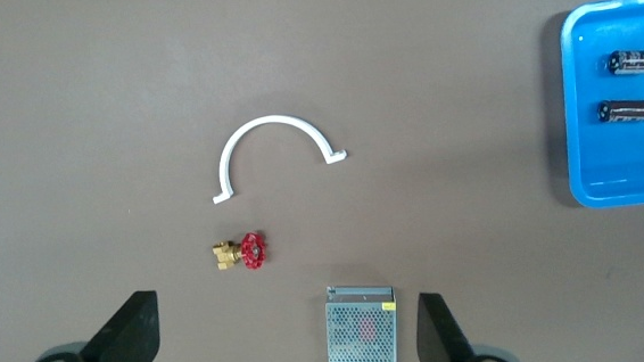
Looking at the image, is the white curved bracket situated on the gripper's left or right?
Answer:
right
Does the hand have to go higher or lower in its camera image to point at the white curved bracket?
Answer:
up
What depth would a depth sensor at the camera report for the white curved bracket? In meters, please.
Answer:
0.606
